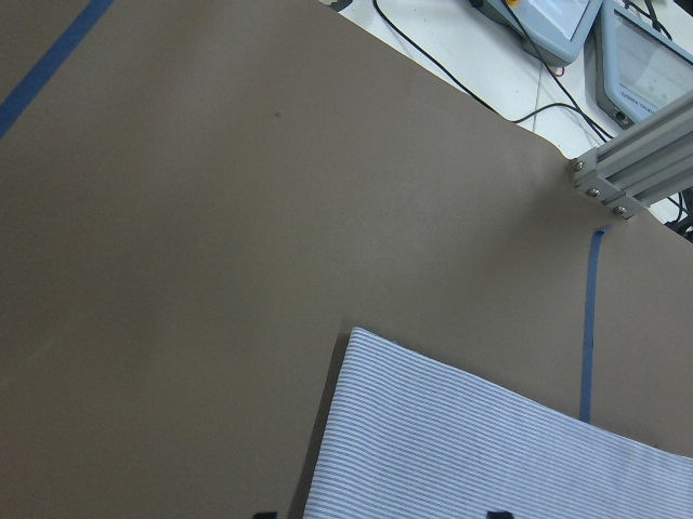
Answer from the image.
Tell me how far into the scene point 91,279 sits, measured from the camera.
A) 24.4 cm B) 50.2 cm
A
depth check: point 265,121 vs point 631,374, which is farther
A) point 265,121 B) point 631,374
B
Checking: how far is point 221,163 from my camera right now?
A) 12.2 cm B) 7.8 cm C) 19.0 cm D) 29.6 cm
D
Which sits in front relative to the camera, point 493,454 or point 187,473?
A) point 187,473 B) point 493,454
A
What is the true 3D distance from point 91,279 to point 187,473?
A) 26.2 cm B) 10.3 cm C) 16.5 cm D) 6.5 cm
B
